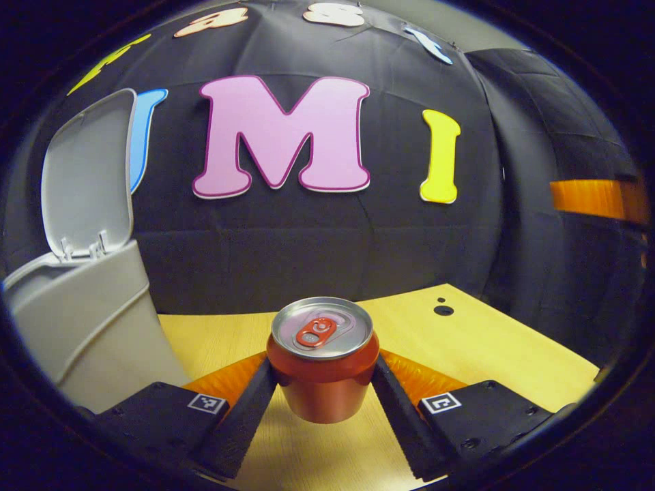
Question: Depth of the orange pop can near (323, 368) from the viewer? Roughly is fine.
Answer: It's about 0.09 m away.

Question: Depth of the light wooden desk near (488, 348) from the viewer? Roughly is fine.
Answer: It's about 0.34 m away.

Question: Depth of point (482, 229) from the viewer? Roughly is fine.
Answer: It's about 0.64 m away.

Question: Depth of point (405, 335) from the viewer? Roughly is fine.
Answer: It's about 0.42 m away.

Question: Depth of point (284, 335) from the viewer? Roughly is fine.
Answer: It's about 0.10 m away.

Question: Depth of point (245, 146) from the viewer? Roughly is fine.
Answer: It's about 0.35 m away.

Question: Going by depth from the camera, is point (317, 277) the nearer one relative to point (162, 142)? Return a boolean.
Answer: false

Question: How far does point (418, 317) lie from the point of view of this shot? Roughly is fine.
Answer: About 0.49 m.

